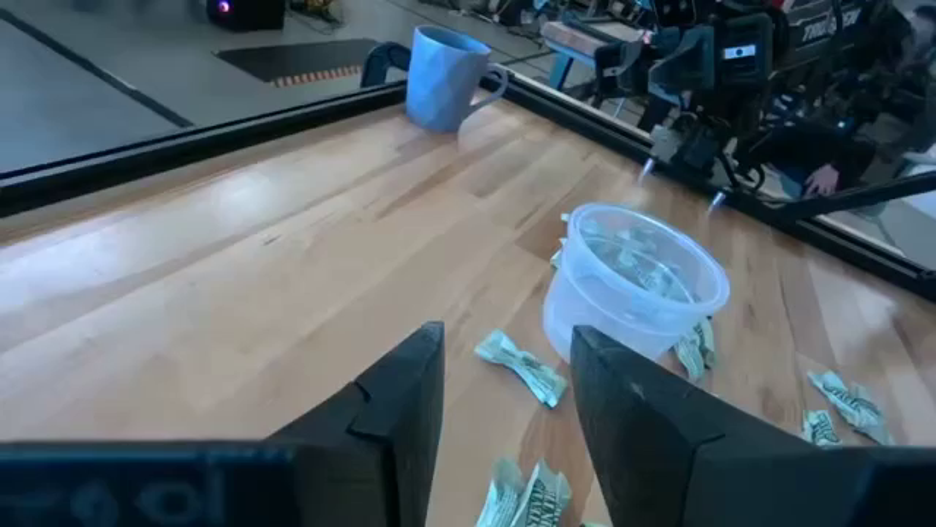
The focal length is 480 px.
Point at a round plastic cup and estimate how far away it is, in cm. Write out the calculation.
Position in the image: (612, 283)
Edges: (556, 272), (704, 316)
Size in pixels = √((704 - 556)² + (316 - 272)²) = 154 px
Real size ≈ 9.3 cm
Depth = focal length · real size / size in pixels = 480 · 9.3 / 154 = 29.0 cm
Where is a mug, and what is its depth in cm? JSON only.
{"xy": [449, 66], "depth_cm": 51.7}
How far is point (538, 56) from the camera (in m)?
4.872
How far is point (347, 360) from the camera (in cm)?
27.1
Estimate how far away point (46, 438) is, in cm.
19.5
